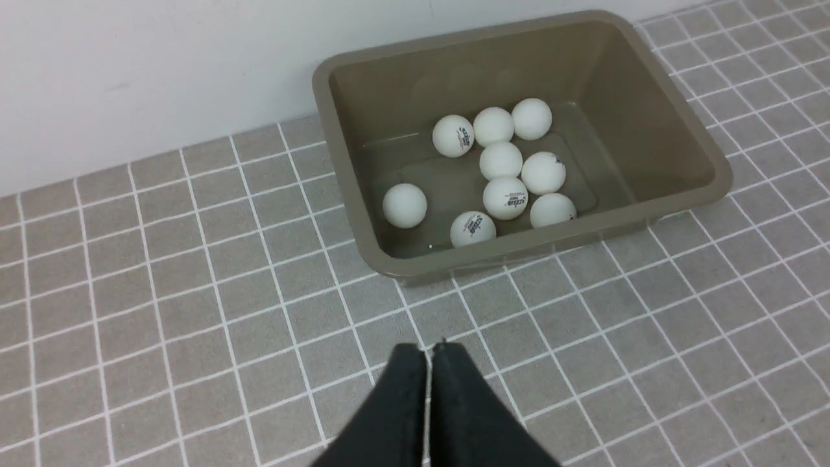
Would one of the balls make it through a 19 millimeters-wide passage?
A) No
B) Yes
A) No
From the camera, how far is the box?
A) 511 millimeters
B) 107 millimeters
C) 234 millimeters
A) 511 millimeters
